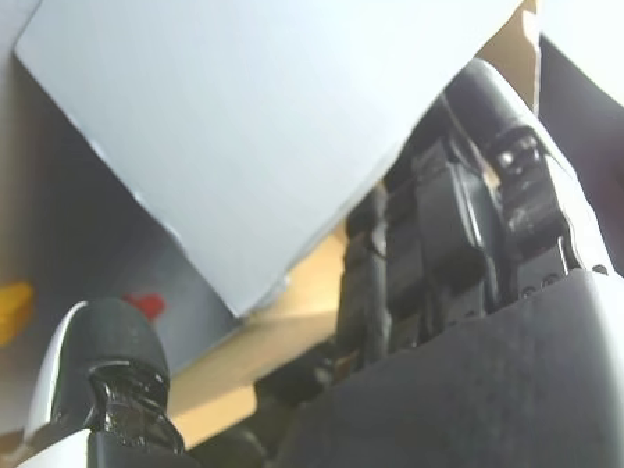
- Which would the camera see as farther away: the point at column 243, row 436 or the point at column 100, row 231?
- That's the point at column 243, row 436.
